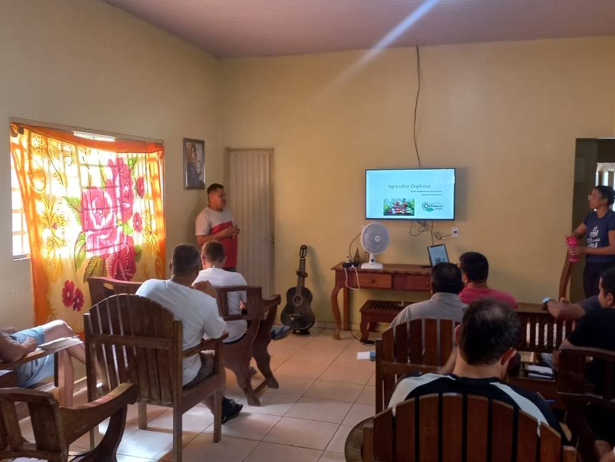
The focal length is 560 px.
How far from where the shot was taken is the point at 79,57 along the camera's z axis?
4.06 metres

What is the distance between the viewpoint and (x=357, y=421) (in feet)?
11.8

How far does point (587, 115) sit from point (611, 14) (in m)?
1.01

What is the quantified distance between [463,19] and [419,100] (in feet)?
3.45

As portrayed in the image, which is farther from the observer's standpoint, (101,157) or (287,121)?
(287,121)

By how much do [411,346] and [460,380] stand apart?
1.02m

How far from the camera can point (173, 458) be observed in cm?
294

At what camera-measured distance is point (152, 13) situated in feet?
15.2

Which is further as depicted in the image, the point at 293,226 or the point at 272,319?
the point at 293,226

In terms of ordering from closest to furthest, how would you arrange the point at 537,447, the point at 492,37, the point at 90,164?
the point at 537,447 < the point at 90,164 < the point at 492,37

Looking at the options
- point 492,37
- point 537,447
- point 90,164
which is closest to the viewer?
point 537,447

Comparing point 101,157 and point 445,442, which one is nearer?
point 445,442

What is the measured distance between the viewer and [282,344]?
5423 millimetres

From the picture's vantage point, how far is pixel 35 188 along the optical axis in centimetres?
358

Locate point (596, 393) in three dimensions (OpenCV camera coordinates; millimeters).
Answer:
(1186, 667, 2309)

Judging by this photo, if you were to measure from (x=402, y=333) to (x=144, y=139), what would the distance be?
3.20 m

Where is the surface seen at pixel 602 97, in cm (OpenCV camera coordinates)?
(276, -124, 526)

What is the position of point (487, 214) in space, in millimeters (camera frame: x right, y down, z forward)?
(1804, -162, 5617)

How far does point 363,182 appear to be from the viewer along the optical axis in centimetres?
593

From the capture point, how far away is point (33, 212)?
354cm

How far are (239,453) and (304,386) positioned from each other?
1.17 metres

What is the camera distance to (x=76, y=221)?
394 centimetres

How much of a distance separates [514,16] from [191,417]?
13.3ft
